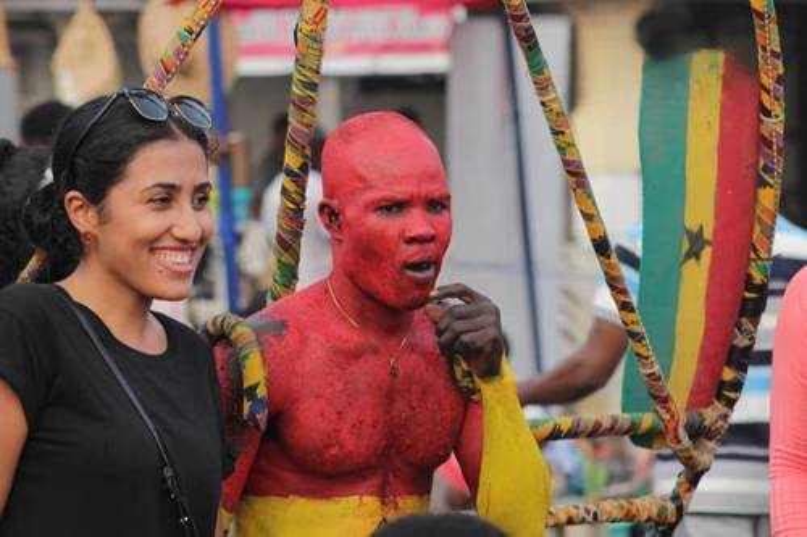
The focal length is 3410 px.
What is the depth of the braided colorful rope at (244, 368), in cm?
587.8
